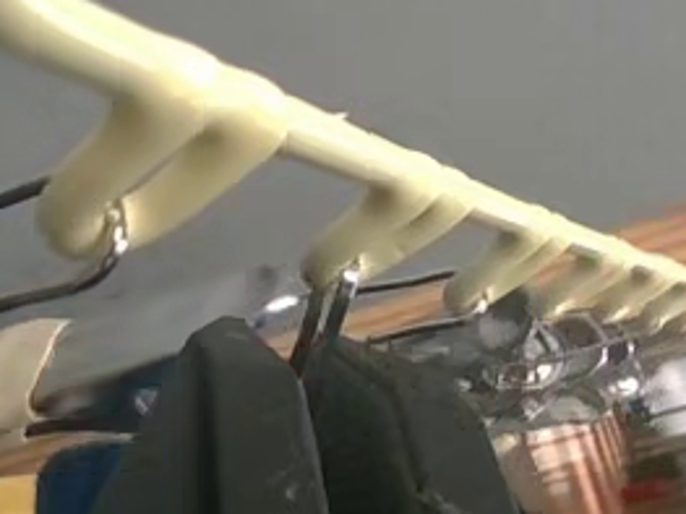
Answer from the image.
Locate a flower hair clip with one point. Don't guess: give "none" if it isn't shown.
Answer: none
distance from camera to pixel x=173, y=382?
Answer: About 0.079 m.
How far is pixel x=189, y=95 from me, looking through this camera?
Answer: About 0.081 m.
Roughly how far is pixel x=416, y=478 from the clip located at x=309, y=319 in the actual scene? Don't guess: give "none" if it isn't shown.
Answer: About 0.034 m.
